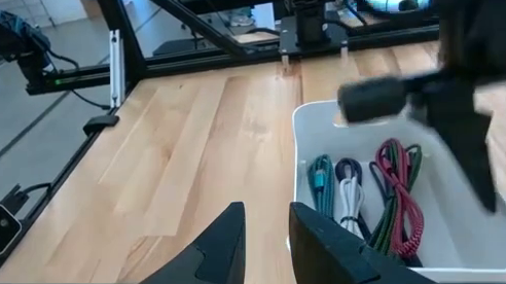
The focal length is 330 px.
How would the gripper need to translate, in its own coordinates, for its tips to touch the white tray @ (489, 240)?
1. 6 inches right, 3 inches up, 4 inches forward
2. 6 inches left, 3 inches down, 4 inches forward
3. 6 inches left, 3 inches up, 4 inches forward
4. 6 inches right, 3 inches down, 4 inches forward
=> 4
